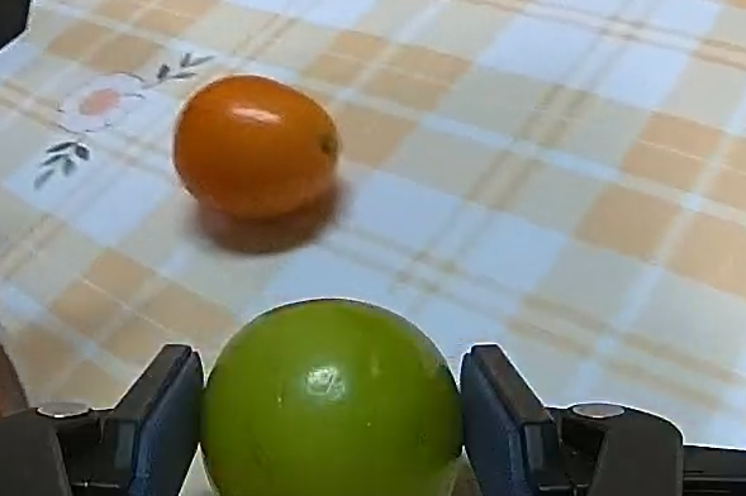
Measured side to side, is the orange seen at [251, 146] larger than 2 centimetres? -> Yes
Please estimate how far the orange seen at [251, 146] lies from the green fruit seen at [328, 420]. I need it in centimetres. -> ~10.4 centimetres
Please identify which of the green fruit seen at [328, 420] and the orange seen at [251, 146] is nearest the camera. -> Going with the green fruit.
